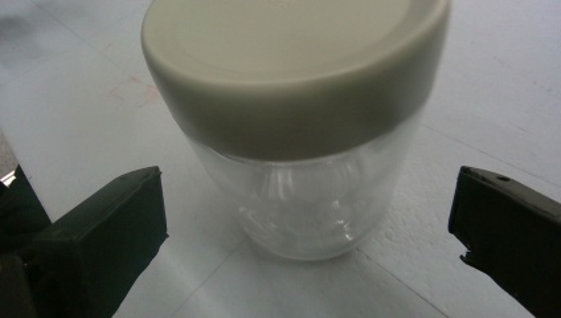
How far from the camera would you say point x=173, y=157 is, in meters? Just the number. 0.200
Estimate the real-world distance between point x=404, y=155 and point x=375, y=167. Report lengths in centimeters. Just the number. 2.0
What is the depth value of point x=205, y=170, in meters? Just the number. 0.188
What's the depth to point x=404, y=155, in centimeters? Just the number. 17.2
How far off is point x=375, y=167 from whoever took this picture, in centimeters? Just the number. 16.9
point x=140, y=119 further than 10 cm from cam Yes.
